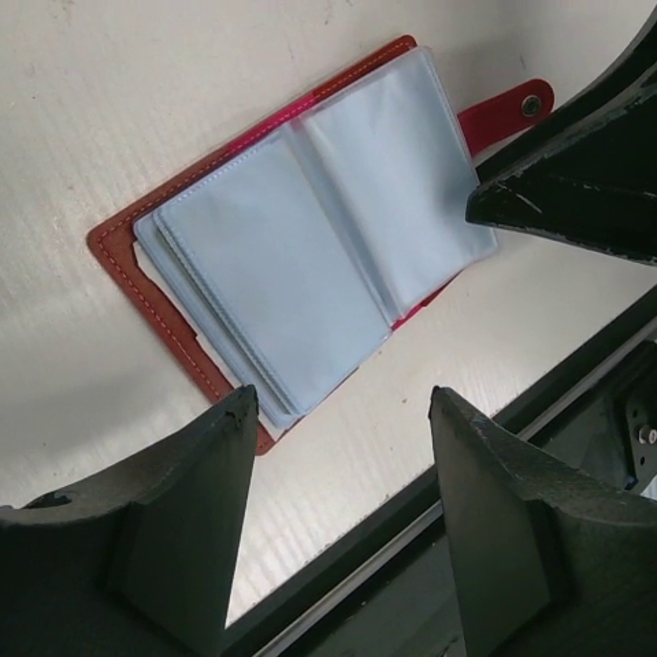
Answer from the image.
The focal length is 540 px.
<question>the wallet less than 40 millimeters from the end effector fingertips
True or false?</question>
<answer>false</answer>
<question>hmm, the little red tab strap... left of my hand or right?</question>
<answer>right</answer>
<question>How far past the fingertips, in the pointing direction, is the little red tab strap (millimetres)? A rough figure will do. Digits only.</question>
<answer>162</answer>
